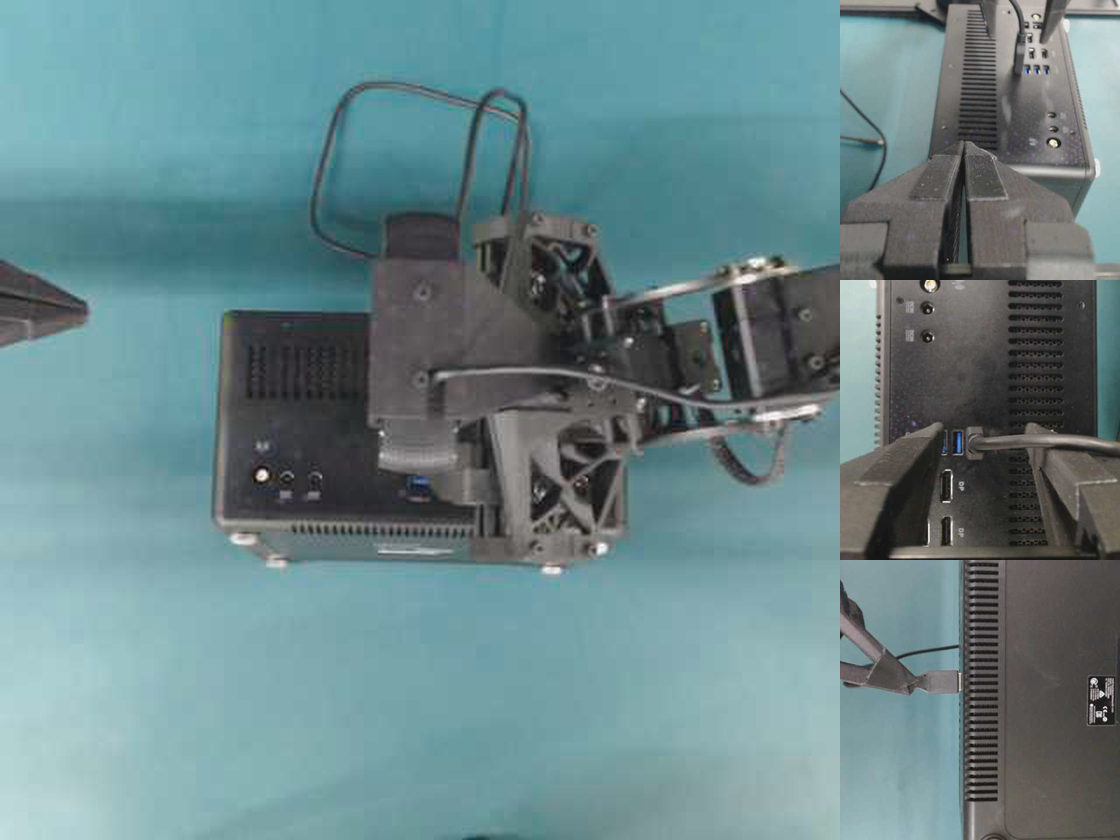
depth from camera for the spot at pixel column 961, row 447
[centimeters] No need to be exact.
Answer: 20 centimeters
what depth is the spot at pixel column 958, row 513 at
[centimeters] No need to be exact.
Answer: 20 centimeters
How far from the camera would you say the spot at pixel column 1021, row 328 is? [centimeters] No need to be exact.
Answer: 21 centimeters
